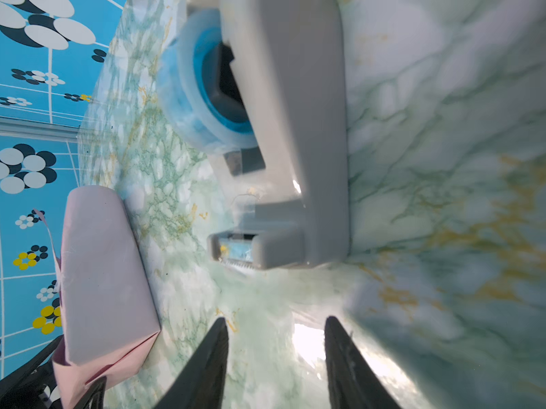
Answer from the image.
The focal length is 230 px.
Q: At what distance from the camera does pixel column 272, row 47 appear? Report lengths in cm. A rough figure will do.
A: approximately 7 centimetres
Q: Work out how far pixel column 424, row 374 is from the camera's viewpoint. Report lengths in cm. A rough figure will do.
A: approximately 8 centimetres
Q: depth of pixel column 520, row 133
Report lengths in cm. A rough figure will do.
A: approximately 6 centimetres
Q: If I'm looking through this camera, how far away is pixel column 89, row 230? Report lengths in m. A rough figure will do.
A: approximately 0.28 metres
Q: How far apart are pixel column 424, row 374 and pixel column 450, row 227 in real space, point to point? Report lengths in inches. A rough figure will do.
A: approximately 2 inches
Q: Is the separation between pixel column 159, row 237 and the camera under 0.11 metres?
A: no
